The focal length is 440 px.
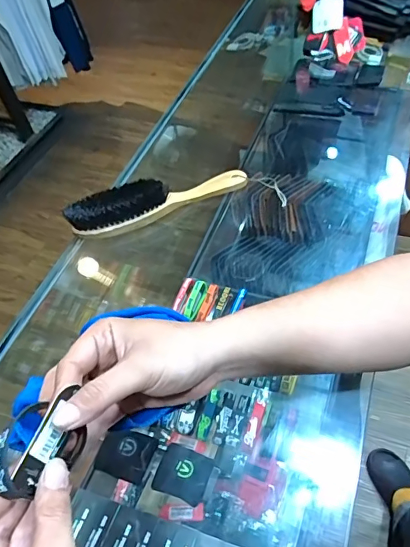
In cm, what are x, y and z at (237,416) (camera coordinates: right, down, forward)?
(5.1, 22.6, 67.2)

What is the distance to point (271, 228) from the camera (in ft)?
3.615

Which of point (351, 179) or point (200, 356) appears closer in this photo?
point (200, 356)

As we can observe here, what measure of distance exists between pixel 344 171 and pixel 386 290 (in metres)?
1.304

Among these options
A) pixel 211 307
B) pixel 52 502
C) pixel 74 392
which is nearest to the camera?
pixel 52 502

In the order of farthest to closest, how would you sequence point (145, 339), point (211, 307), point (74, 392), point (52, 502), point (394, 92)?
point (394, 92), point (211, 307), point (145, 339), point (74, 392), point (52, 502)

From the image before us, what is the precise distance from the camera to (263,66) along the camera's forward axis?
1523mm

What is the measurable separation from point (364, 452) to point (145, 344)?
1.444 metres

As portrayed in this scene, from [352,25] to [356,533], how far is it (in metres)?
1.458

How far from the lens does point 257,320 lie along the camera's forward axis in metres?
0.376

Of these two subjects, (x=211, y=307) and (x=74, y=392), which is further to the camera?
(x=211, y=307)

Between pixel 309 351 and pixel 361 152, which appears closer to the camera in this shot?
pixel 309 351

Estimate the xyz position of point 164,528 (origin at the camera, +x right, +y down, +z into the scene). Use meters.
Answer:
(-0.058, 0.365, 0.609)

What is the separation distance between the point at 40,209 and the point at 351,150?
6.108 feet

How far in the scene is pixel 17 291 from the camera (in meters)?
2.233

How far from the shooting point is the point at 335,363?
0.394m

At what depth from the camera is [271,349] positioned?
37.7 cm

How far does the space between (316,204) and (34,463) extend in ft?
3.481

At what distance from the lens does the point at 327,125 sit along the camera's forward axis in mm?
1417

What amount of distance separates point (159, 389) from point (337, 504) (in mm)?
1393

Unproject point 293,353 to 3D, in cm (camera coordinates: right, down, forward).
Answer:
(8.0, 7.2, 38.4)

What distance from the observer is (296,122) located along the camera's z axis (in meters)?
1.380

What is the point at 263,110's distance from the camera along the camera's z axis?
1.633m
